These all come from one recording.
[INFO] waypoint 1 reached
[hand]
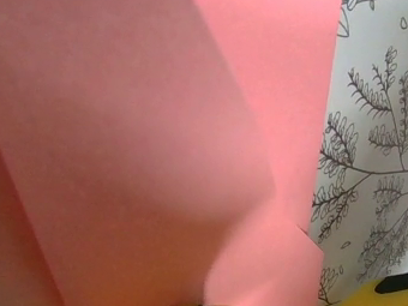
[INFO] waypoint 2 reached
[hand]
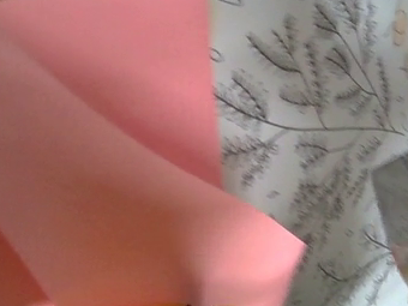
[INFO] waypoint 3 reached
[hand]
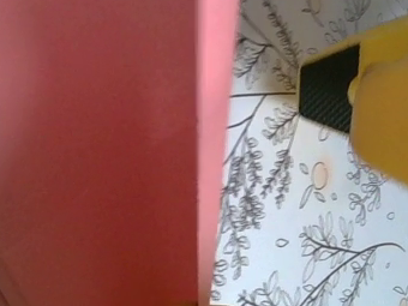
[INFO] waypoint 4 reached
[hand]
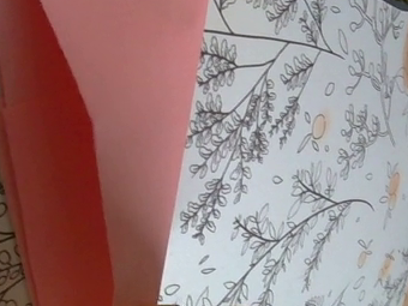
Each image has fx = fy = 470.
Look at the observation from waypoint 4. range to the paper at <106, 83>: 3.6 in
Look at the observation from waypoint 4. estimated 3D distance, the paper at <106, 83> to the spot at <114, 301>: 1.9 in
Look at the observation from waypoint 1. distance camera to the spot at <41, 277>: 2.6 in
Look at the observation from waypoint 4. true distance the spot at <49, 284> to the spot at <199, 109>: 2.1 in
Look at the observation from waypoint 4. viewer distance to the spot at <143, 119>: 4.0 in
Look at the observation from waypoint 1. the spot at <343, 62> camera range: 4.1 in
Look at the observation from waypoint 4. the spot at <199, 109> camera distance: 4.5 in
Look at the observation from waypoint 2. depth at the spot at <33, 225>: 3.4 in
